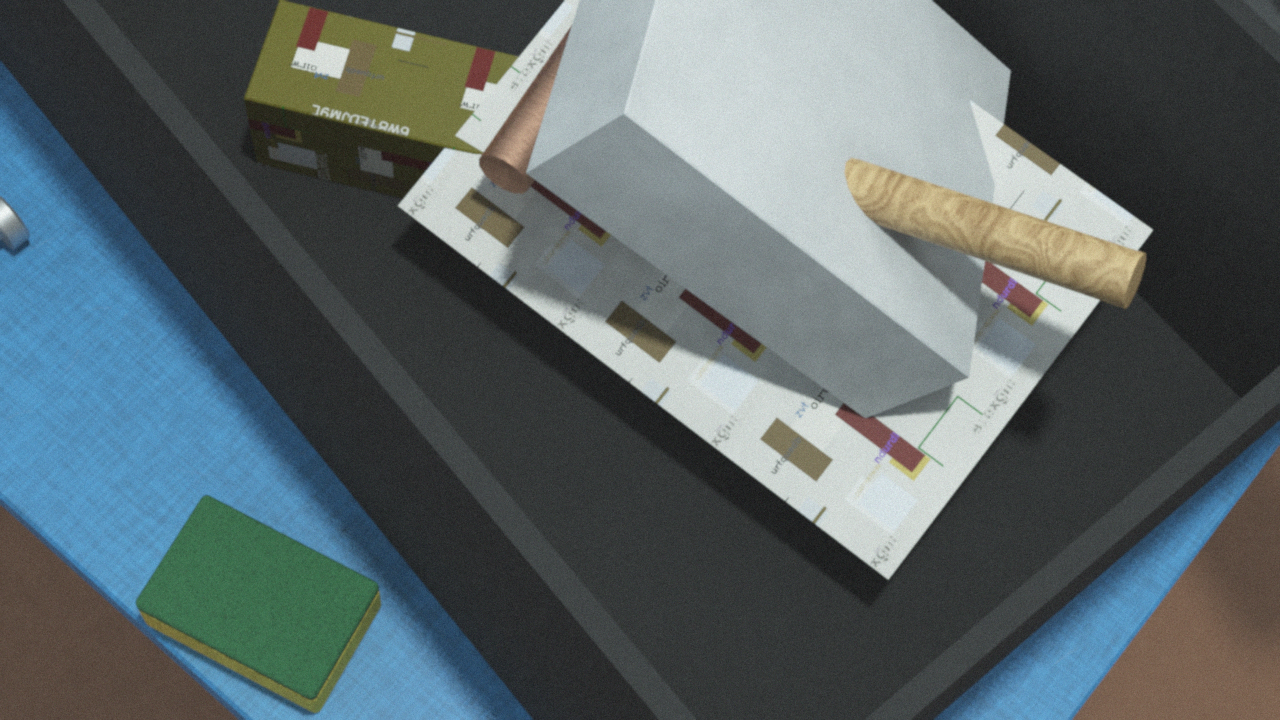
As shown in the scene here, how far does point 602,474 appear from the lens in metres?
0.970

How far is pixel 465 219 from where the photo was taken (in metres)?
0.953

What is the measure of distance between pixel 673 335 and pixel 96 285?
298 millimetres

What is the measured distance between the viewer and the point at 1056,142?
101.0 centimetres

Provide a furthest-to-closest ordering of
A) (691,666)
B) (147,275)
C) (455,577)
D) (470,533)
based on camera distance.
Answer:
(147,275)
(691,666)
(455,577)
(470,533)

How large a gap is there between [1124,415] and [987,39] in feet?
0.674

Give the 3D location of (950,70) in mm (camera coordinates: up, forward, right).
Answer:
(140, 946, 150)

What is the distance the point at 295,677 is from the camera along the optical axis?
88.8cm

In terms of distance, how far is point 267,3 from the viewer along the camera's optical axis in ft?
3.478

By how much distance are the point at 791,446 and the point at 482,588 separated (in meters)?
0.177

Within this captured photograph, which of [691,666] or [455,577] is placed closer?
[455,577]

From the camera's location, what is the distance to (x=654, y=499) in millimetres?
967

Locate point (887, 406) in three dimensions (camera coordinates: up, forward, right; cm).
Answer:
(-2.2, 91.2, 11.5)

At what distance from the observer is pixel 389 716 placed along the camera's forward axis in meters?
0.918

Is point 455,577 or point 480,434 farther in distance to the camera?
point 480,434

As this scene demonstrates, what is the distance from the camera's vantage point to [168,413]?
0.968 metres

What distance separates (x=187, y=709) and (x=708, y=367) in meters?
0.936

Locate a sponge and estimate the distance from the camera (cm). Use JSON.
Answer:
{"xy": [260, 603], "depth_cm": 90.0}
